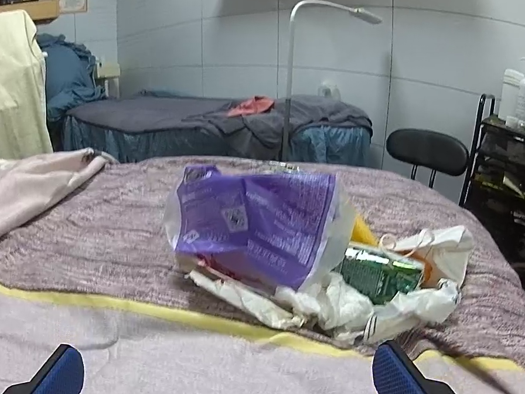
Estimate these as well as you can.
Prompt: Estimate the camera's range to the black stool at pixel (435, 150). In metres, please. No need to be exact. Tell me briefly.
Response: Estimated at 1.02 m.

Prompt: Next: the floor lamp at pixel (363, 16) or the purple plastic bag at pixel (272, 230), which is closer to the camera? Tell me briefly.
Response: The purple plastic bag sits closer.

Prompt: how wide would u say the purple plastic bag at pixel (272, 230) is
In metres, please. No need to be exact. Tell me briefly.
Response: It measures about 0.08 m.

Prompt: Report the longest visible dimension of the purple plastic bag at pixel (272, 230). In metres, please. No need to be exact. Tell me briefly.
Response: around 0.16 m

